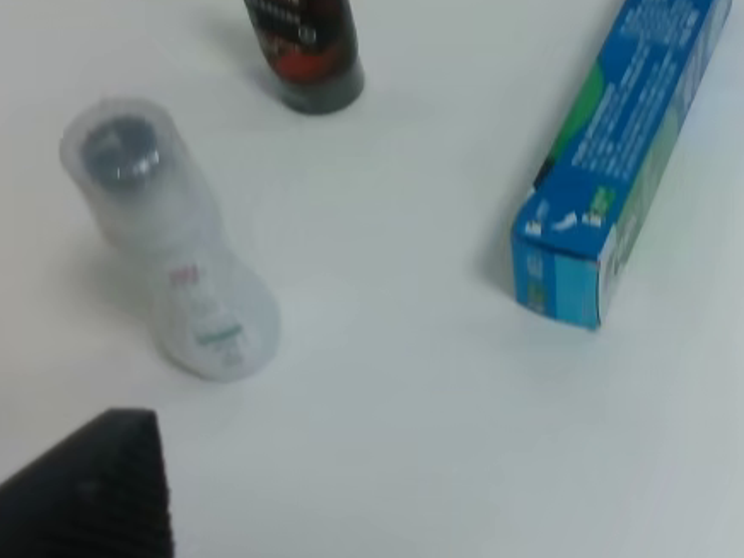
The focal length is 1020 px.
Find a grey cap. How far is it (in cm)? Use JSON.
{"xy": [125, 151], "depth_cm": 34.4}
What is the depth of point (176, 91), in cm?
58.8
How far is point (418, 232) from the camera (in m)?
0.517
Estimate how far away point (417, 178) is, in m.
0.539
